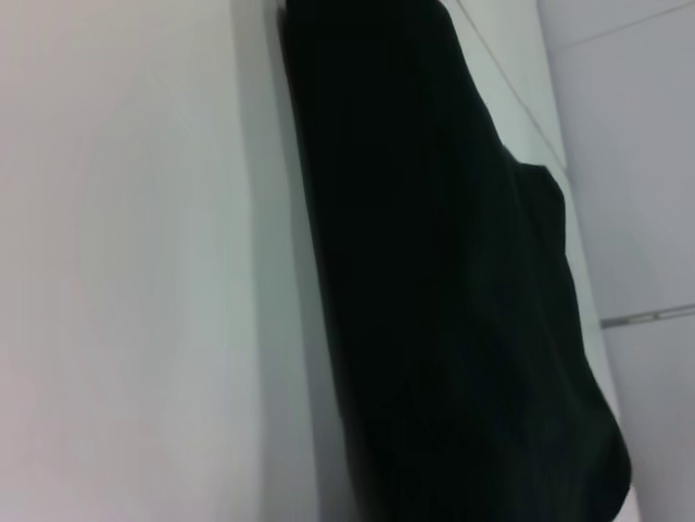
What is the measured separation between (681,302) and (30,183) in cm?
80.2

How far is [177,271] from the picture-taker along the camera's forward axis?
0.165 m

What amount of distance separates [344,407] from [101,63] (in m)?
0.130

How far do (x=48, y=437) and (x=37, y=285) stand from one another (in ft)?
0.095

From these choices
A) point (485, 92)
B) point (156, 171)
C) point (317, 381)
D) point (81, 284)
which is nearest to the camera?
point (81, 284)

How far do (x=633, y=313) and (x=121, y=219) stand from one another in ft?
2.551

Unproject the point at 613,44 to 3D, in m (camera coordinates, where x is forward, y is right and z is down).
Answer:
(0.878, 0.358, -0.291)

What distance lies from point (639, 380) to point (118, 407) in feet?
2.547

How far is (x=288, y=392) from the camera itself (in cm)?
19.7

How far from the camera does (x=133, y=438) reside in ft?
0.465

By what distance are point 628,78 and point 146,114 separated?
2.739 feet

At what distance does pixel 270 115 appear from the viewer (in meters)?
0.223

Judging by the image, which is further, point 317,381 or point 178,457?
point 317,381

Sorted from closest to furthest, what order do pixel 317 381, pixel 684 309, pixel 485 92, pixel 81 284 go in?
pixel 81 284 < pixel 317 381 < pixel 485 92 < pixel 684 309

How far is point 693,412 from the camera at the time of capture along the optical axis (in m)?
0.762

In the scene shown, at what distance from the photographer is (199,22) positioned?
0.648 ft

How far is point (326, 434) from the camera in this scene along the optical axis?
0.210 metres

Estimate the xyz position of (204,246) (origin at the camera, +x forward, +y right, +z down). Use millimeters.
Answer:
(176, -36, -5)

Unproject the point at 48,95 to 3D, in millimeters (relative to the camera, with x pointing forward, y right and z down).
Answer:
(142, -62, -36)

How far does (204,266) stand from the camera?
0.572ft

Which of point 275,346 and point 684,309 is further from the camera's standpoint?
point 684,309

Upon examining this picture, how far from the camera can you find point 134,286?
152 mm

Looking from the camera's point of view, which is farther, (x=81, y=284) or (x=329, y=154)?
(x=329, y=154)
